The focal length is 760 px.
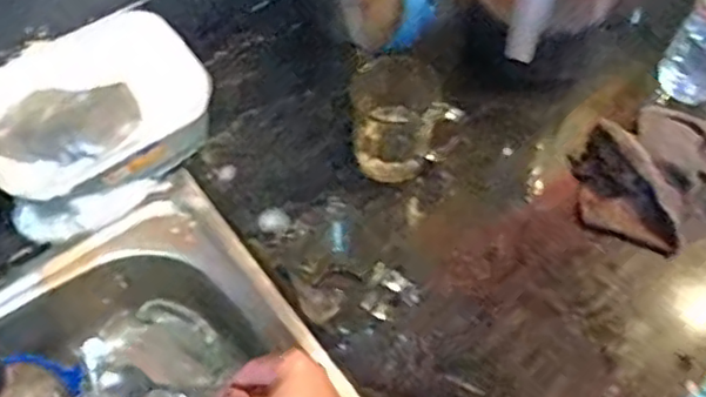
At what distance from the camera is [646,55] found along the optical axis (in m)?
0.818

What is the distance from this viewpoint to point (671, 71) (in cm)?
79.8

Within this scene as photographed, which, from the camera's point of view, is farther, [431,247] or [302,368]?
[431,247]

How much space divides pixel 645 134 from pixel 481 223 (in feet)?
0.594

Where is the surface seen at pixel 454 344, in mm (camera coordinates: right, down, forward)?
(91, 131, 686)

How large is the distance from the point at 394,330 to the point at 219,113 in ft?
0.975

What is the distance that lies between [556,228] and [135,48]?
443 millimetres

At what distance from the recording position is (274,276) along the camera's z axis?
2.297ft

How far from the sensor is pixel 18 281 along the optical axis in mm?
724

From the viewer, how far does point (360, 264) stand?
702mm

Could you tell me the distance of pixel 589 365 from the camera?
67.7cm

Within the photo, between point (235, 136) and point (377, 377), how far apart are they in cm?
28.3

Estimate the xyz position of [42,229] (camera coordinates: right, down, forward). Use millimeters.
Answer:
(-284, 28, 719)

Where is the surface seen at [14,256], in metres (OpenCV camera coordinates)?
(-0.314, 0.053, 0.731)

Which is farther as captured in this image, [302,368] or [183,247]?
[183,247]

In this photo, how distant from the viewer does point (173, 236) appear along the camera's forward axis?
0.725m

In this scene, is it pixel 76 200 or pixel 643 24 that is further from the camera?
pixel 643 24

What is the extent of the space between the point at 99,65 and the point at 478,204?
395mm

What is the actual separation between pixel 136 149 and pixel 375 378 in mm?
302

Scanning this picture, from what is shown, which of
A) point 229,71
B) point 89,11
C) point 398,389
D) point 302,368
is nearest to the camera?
point 302,368

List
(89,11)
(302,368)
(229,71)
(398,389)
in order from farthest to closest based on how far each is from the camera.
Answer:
(229,71) → (89,11) → (398,389) → (302,368)

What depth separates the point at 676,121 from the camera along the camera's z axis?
0.726m

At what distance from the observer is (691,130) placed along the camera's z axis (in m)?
0.728
